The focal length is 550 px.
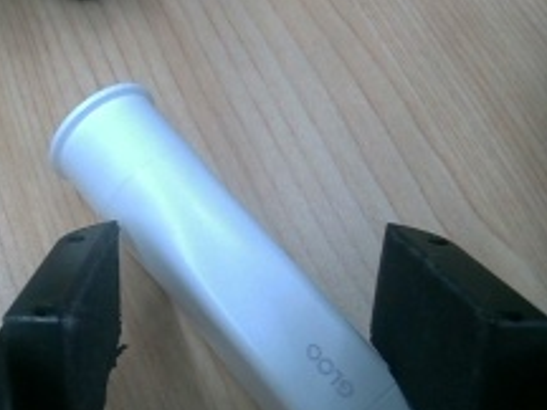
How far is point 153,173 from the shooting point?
0.352 ft

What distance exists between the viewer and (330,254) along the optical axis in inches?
5.01

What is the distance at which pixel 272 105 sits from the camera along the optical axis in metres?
0.15

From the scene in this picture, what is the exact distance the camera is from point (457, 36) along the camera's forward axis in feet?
0.56

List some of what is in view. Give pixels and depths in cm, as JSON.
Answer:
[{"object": "white tube", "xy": [234, 320], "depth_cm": 10.1}]

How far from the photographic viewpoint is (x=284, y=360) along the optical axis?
0.10 meters

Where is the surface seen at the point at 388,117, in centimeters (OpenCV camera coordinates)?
(2.9, -2.2, 15.0)

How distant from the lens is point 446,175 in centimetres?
14.4

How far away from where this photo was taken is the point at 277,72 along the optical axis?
0.498 ft

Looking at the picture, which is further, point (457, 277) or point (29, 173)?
point (29, 173)

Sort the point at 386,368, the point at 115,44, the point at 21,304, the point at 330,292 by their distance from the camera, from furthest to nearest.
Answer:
the point at 115,44, the point at 330,292, the point at 386,368, the point at 21,304

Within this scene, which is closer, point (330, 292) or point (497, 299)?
point (497, 299)

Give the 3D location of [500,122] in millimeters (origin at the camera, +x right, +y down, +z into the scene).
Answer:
(59, -21, 156)

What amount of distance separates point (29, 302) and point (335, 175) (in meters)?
0.09

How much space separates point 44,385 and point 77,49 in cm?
10.5

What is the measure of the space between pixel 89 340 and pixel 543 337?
58 millimetres

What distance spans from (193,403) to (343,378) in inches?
1.38

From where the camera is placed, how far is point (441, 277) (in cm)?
8.1
